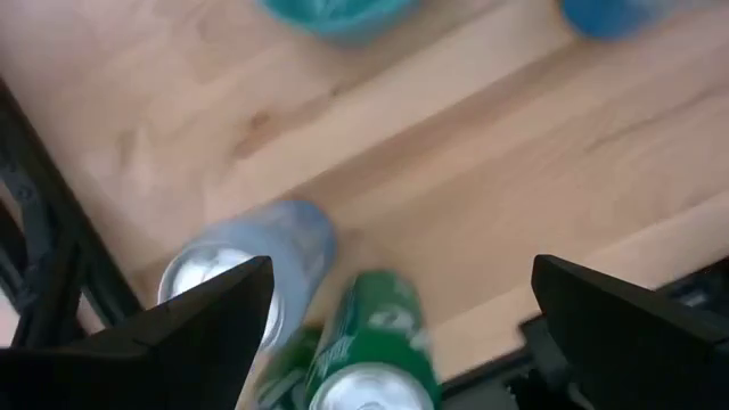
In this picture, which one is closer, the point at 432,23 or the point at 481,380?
the point at 432,23

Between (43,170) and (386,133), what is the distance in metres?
0.25

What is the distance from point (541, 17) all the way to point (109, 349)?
11.41 inches

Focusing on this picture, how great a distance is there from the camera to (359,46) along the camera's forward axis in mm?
257

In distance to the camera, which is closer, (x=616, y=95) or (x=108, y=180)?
(x=616, y=95)

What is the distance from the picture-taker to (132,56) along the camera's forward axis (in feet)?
0.88

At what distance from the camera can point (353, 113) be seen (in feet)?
0.87

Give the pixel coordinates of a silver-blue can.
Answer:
[291,251]

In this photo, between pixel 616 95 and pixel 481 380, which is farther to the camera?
pixel 481 380

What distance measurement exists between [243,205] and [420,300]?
6.04 inches

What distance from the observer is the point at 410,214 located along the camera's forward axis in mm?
273

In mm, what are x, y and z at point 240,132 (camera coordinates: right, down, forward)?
(-94, -56, 272)

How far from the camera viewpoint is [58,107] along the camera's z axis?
0.28 m

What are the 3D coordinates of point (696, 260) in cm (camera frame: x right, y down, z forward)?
(24.0, 3.8, 26.6)

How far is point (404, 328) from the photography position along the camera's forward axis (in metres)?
0.19

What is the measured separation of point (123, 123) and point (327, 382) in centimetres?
24.6

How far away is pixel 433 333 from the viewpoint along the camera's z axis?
28.7 centimetres

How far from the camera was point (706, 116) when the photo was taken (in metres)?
0.25

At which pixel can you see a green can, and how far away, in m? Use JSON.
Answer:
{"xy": [370, 349], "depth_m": 0.165}
